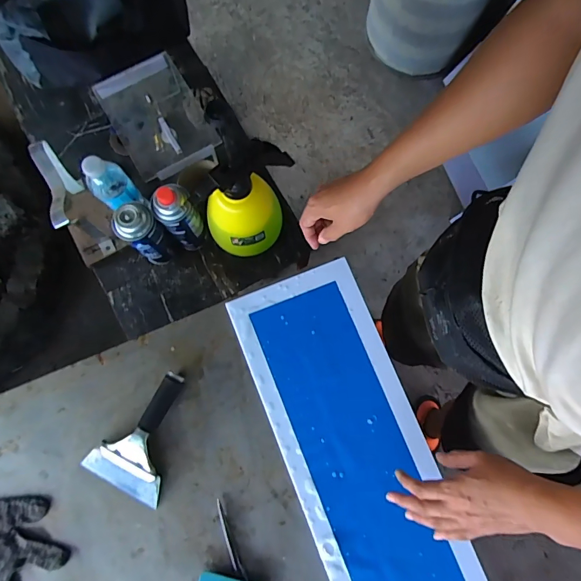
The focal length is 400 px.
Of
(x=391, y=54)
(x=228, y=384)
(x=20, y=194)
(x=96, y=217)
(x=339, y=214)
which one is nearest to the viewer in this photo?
(x=339, y=214)

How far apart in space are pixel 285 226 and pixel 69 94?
557 millimetres

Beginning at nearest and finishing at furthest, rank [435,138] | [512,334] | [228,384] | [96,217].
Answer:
[512,334]
[435,138]
[228,384]
[96,217]

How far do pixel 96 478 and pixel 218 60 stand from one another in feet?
4.873

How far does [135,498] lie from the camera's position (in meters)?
0.559

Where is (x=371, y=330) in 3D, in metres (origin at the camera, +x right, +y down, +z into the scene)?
(0.124, 0.062, 0.607)

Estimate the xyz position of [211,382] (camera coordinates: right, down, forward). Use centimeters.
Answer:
(-11.8, 13.8, 59.3)

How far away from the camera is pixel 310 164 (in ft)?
4.818

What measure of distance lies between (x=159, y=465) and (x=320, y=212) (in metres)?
0.427

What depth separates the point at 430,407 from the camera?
1192 millimetres

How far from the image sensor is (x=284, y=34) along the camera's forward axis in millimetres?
1588

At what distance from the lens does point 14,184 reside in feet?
4.232

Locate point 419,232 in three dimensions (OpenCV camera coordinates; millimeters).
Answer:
(457, -205, 1394)

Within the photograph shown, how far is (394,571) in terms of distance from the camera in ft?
1.795

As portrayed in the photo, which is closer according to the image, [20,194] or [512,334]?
[512,334]

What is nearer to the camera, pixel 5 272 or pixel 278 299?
pixel 278 299

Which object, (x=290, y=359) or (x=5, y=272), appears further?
(x=5, y=272)

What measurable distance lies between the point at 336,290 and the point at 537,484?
0.343m

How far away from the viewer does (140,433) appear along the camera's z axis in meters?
0.550

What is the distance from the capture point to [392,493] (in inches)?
21.05

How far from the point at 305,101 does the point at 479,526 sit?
57.80 inches

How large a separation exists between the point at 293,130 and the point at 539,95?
1.212 metres

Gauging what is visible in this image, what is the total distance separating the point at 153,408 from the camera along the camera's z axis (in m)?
0.557
